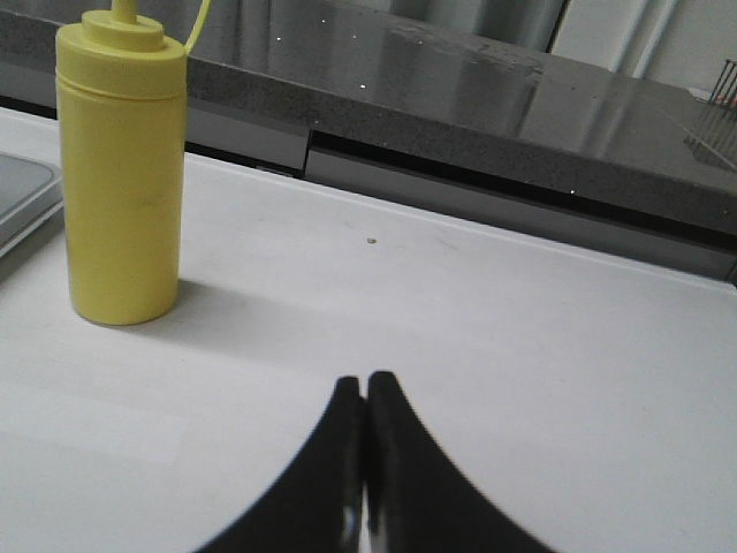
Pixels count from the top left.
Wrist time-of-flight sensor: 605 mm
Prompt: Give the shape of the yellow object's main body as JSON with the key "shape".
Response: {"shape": "cylinder"}

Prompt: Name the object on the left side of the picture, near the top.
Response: A yellow squeeze bottle

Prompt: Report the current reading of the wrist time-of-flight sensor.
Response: The wrist time-of-flight sensor reads 605 mm.

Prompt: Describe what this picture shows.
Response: A yellow squeeze bottle stands on a white surface in front of a dark, glossy raised ledge, with the dark tips of a gripper at the bottom of the view.

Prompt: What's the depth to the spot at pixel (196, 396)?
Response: 314 mm

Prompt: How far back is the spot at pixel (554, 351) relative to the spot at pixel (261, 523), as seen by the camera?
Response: 360 mm

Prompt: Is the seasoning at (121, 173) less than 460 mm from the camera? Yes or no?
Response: Yes

